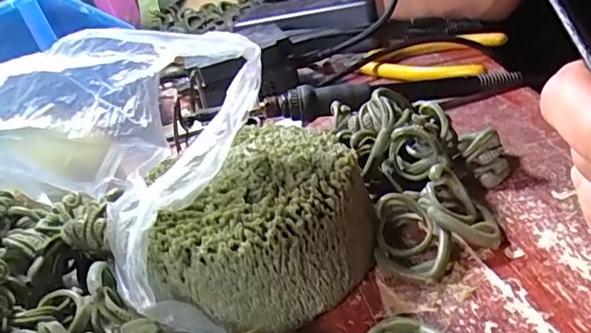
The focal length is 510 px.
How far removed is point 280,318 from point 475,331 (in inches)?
2.68

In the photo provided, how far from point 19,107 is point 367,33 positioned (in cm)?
27.1

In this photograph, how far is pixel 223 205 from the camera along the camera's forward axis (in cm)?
19.6

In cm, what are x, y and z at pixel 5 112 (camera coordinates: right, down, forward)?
(-11.4, -2.1, 19.8)

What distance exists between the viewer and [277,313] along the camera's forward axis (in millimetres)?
185

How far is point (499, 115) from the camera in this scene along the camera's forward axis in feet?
0.966

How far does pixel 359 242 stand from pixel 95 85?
0.129 metres

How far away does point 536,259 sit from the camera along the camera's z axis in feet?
0.627

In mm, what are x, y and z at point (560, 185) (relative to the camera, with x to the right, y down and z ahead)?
(118, 8, 226)

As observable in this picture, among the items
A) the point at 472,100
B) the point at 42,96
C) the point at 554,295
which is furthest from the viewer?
the point at 472,100

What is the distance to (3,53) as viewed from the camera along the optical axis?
35.9 cm

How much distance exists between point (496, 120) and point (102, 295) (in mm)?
225

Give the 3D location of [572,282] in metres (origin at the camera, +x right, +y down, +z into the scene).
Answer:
(0.097, 0.041, 0.178)

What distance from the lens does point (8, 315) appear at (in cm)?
19.1

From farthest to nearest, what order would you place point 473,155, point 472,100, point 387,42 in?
point 387,42 > point 472,100 > point 473,155

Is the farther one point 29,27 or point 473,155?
point 29,27

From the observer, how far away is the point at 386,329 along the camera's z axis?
17.1cm

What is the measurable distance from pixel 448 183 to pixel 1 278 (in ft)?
0.598

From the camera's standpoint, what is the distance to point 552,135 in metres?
0.262

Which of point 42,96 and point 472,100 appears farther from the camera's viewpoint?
point 472,100

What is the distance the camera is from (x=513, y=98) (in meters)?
0.308

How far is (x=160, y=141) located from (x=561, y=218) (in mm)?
175

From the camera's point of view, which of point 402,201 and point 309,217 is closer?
point 309,217
